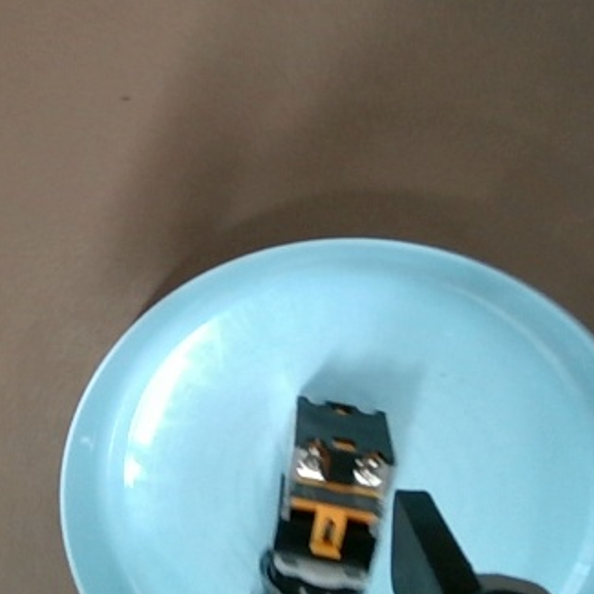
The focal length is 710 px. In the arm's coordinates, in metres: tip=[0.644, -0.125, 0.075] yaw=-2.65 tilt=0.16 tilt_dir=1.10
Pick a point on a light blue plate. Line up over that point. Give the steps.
Light blue plate: at (189, 419)
Where the gripper would land: (224, 416)
Offset right in the picture ≈ -0.011 m
Offset up in the picture ≈ -0.001 m
Picture right, in the arm's axes = (cos(yaw), sin(yaw)) = (cos(-2.65), sin(-2.65)) = (-0.882, -0.472)
Picture up, in the arm's axes = (-sin(yaw), cos(yaw)) = (0.472, -0.882)
Move = offset right × picture right + offset up × picture up = -0.011 × (-0.882, -0.472) + (-0.001) × (0.472, -0.882) = (0.009, 0.006) m
New position = tip + move = (0.644, -0.125) + (0.009, 0.006) = (0.653, -0.119) m
Length of the move = √(0.009² + 0.006²) = 0.011 m
Lined up already (within 0.02 m)? 0.011 < 0.02, so yes
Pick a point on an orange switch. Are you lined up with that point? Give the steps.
Orange switch: at (337, 516)
Where the gripper would land: (224, 416)
Offset right in the picture ≈ 0.036 m
Offset up in the picture ≈ -0.017 m
Picture right, in the arm's axes = (cos(yaw), sin(yaw)) = (cos(-2.65), sin(-2.65)) = (-0.882, -0.472)
Picture up, in the arm's axes = (-sin(yaw), cos(yaw)) = (0.472, -0.882)
Move = offset right × picture right + offset up × picture up = 0.036 × (-0.882, -0.472) + (-0.017) × (0.472, -0.882) = (-0.040, -0.002) m
New position = tip + move = (0.644, -0.125) + (-0.040, -0.002) = (0.604, -0.127) m
Length of the move = √((-0.040)² + (-0.002)²) = 0.040 m
Lined up (within 0.02 m)? 0.040 ≥ 0.02, so no
